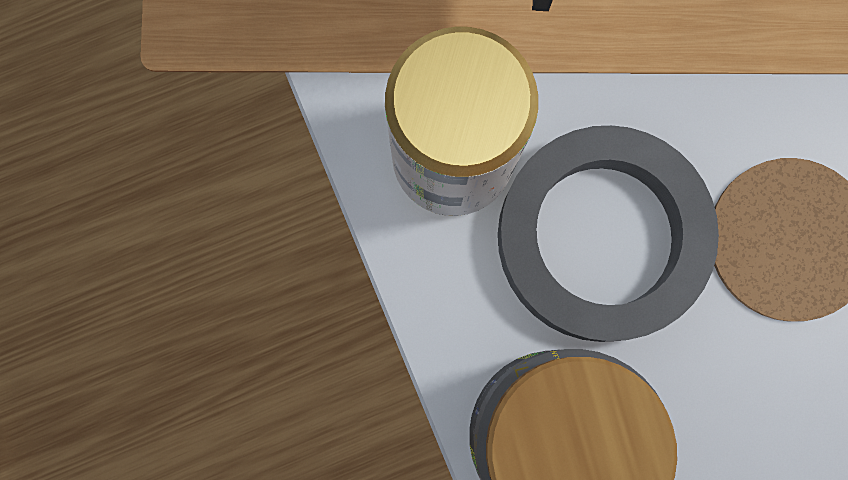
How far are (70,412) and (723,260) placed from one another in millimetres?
1080

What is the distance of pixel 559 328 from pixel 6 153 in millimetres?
1128

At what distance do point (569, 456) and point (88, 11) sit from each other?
122.3cm

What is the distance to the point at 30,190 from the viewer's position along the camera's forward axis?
54.93 inches

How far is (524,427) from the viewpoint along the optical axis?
42.4 cm

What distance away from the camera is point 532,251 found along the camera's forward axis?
1.661ft

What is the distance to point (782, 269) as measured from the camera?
52.6 cm

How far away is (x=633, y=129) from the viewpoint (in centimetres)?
51.4

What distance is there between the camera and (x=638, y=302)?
0.503 meters

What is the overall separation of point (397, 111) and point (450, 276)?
0.138 meters

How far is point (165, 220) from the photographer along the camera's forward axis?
1391 millimetres

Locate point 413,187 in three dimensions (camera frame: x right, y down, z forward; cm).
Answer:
(-0.5, -2.6, 48.5)

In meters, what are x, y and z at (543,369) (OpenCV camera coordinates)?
(0.052, 0.056, 0.427)

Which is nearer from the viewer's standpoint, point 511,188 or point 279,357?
point 511,188

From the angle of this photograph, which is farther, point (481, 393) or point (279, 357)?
point (279, 357)

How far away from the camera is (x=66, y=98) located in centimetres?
141.2

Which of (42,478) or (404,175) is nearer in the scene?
(404,175)
